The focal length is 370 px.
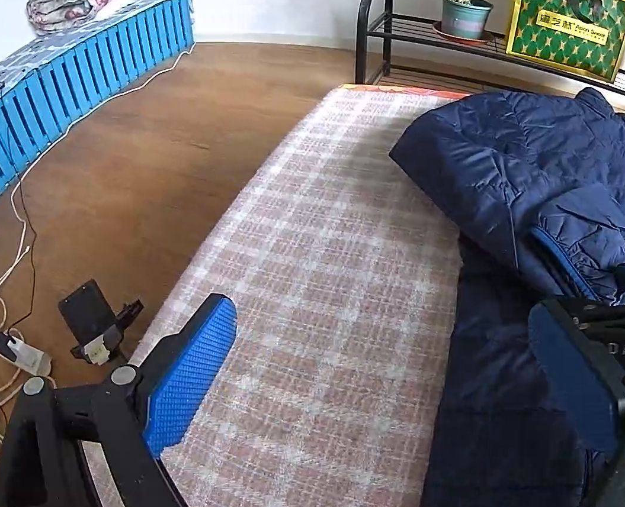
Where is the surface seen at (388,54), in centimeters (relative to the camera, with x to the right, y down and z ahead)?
(24.0, -67.1, 108.8)

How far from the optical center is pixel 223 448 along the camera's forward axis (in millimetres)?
221

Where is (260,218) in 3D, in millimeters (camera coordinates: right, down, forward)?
(-52, -34, 362)

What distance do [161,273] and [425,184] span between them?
59.2 centimetres

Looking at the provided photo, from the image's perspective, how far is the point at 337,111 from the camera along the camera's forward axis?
0.480 metres

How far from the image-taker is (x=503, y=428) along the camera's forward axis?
0.183 metres

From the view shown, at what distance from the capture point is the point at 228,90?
118.3 centimetres

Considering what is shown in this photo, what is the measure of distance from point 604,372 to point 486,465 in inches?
5.91

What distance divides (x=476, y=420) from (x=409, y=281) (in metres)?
0.125

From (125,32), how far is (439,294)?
5.139 ft

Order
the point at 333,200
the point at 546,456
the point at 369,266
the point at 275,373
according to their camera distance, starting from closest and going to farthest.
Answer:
1. the point at 546,456
2. the point at 275,373
3. the point at 369,266
4. the point at 333,200

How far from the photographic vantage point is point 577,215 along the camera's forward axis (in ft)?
0.843

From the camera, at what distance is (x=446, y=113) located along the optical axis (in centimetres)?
38.9

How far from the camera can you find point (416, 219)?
32.5cm

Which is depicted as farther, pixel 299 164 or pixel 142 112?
pixel 142 112

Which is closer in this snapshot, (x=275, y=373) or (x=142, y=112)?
(x=275, y=373)

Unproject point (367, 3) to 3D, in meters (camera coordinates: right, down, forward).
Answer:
(0.116, -0.622, 0.756)

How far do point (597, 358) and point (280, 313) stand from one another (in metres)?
0.240

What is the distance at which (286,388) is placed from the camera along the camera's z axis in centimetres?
24.5

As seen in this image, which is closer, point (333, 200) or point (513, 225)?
point (513, 225)

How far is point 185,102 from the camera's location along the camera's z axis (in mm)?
1168

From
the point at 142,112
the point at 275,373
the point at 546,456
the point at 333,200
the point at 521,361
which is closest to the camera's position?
the point at 546,456

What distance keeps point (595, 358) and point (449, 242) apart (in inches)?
9.56
